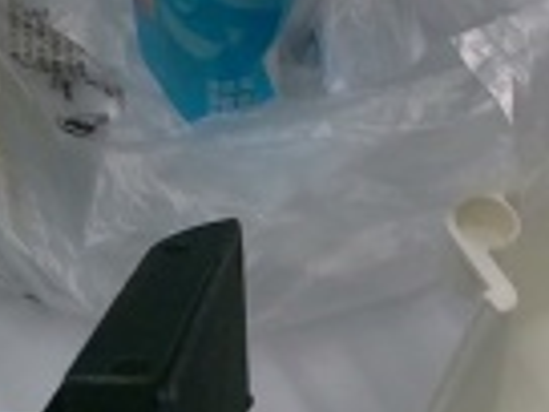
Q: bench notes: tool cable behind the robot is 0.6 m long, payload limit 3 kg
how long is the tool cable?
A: The tool cable is 0.6 m long.
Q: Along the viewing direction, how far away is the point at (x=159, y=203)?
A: About 23.2 cm
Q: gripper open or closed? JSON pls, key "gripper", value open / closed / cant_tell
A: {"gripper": "cant_tell"}
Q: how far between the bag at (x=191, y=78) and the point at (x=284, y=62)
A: About 3.9 cm
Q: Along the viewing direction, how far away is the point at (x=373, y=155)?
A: About 21.8 cm
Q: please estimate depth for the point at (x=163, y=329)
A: About 7.9 cm
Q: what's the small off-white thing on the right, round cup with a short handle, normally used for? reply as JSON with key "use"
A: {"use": "scooping or measuring out powder"}
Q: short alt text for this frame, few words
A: Dark gripper finger near clear plastic packaging
